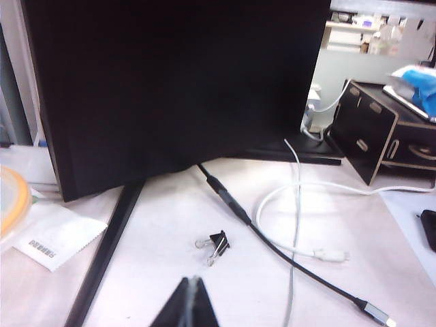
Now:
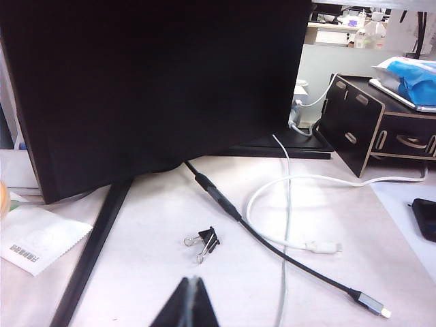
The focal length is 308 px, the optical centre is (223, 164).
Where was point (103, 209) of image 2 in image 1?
[118, 208]
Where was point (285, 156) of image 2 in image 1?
[295, 161]
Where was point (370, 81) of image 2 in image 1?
[384, 89]
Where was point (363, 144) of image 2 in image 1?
[374, 152]
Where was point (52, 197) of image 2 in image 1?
[71, 194]
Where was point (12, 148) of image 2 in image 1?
[31, 144]
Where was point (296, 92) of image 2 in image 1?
[310, 97]
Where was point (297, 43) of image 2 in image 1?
[313, 50]
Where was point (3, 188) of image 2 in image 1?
[24, 183]
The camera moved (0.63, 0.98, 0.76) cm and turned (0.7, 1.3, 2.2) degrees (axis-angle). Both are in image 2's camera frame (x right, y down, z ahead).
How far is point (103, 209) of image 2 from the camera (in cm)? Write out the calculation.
Same point in image 1: (118, 208)
Lens distortion: small
Corrected for the turn = (118, 208) rotated by (-0.7, -1.3, -2.2) degrees = (112, 216)
Disparity in x = 112 − 103 = 9 px, too small to triangulate
Estimated depth ≈ 36.1 cm
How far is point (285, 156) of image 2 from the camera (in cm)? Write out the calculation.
Same point in image 1: (295, 161)
Lens distortion: small
Corrected for the turn = (295, 161) rotated by (-0.7, -1.3, -2.2) degrees = (288, 162)
Disparity in y = 162 − 156 = 6 px, too small to triangulate
Estimated depth ≈ 54.0 cm
